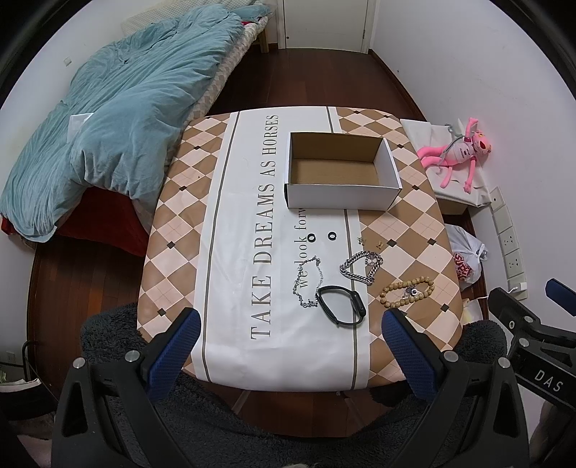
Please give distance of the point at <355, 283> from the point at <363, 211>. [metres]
From the point at <355, 283> to the point at <363, 211> it is 0.128 m.
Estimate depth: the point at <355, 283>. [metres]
Looking through the camera, the point at <355, 283> is about 0.319 m away.
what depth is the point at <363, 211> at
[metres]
The estimated depth of the point at <363, 211> from the camera is 0.363 m.
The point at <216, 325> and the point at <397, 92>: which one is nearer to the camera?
Comparing the point at <216, 325> and the point at <397, 92>, the smaller distance from the camera belongs to the point at <216, 325>.
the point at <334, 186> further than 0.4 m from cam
no
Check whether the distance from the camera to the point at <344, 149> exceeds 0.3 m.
yes
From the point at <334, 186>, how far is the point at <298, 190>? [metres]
The point at <334, 186> and the point at <298, 190> sit about 0.053 m from each other.
